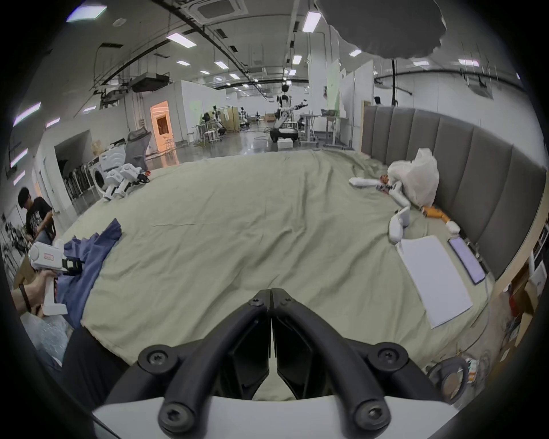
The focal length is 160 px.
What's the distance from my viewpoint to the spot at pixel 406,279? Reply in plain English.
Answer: Looks like 23.9 cm.
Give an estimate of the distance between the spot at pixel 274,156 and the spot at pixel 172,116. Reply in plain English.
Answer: roughly 711.9 cm
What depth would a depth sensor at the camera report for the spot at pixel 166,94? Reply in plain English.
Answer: Somewhere near 443.6 cm.
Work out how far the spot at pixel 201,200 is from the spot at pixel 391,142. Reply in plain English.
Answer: Best guess: 91.1 cm.
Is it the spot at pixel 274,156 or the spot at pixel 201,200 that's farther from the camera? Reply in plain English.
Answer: The spot at pixel 274,156 is further away.
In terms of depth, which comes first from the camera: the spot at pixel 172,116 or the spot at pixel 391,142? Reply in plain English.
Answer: The spot at pixel 391,142, it seems.
